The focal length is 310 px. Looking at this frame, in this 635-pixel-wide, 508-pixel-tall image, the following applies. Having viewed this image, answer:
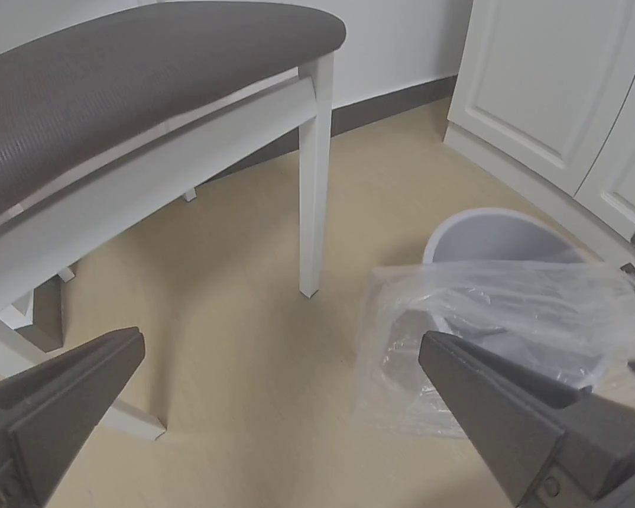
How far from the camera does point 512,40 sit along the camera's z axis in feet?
1.71

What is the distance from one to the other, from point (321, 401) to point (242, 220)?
0.39 metres

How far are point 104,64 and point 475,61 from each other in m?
0.81

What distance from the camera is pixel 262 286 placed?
1.833ft

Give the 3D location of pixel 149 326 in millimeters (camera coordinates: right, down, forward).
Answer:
(-288, 137, 491)

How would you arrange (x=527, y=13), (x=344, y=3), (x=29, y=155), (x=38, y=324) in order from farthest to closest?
(x=344, y=3) → (x=527, y=13) → (x=38, y=324) → (x=29, y=155)

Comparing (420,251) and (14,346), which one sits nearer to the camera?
(14,346)

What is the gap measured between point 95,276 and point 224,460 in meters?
0.43

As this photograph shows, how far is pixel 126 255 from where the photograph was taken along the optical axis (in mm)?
573

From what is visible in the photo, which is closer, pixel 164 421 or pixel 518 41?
pixel 164 421

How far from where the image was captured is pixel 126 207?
0.549 feet

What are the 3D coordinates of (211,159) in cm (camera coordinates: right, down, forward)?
(-7.6, -6.7, 20.5)

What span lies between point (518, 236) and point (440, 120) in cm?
76.4

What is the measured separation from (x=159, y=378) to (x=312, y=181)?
1.269ft

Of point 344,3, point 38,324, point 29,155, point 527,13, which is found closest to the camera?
point 29,155

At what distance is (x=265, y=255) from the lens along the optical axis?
60.2cm

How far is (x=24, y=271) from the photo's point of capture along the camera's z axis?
128 mm

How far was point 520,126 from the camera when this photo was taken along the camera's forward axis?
632 millimetres

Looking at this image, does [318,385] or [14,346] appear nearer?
[14,346]

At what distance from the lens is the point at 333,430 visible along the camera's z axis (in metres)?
0.42

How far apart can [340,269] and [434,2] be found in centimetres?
86.1

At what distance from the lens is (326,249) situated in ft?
2.03

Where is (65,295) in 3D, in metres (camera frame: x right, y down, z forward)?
(-0.496, 0.108, 0.500)
